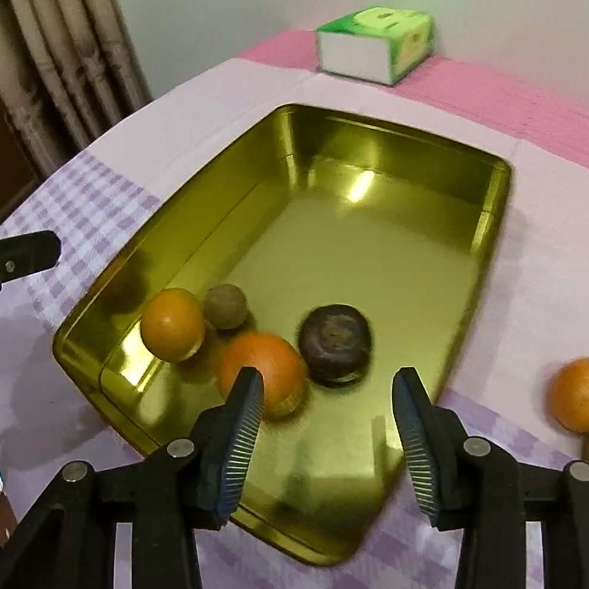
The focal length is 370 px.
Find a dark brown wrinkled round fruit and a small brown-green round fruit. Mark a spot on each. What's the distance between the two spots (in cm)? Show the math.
Dark brown wrinkled round fruit: at (335, 335), depth ≈ 17.2 cm
Small brown-green round fruit: at (226, 305), depth ≈ 19.0 cm
Gap in the image plane ≈ 5.8 cm
Depth gap = 19.0 − 17.2 = 1.8 cm
Straight-line distance = √(gap in the image plane² + depth gap²) = √(5.8² + 1.8²) = 6.1 cm
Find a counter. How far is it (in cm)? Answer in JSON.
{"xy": [570, 234], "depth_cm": 22.4}
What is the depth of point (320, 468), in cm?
15.8
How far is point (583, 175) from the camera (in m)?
0.260
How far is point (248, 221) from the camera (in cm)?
24.8
